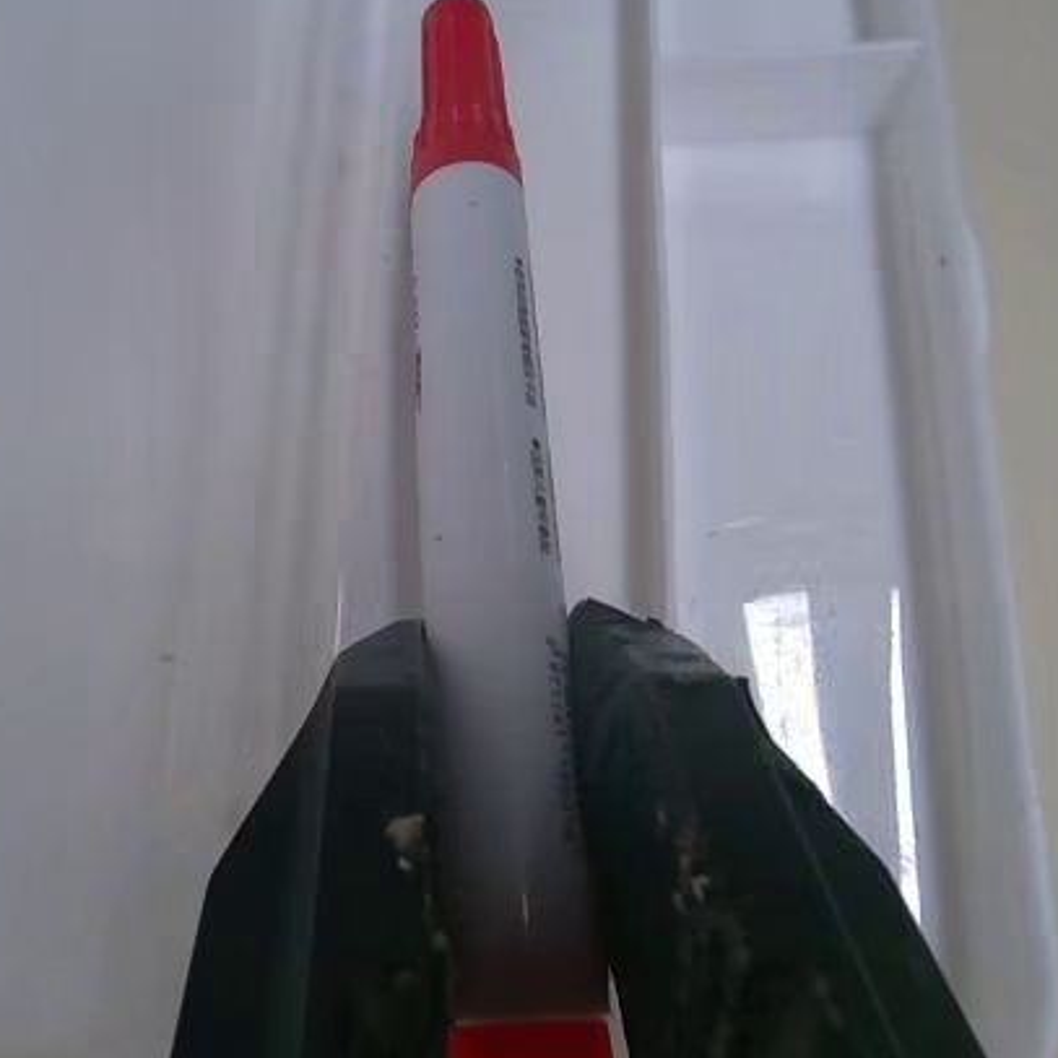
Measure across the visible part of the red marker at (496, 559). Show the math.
Physical size: about 1.3 cm
Endpoints: (421, 563), (559, 556)
Size in the image = sqrt((559 - 421)^2 + (563 - 556)^2) = 138 px
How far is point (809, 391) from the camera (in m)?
0.141
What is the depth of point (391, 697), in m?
0.077
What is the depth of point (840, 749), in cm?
12.6
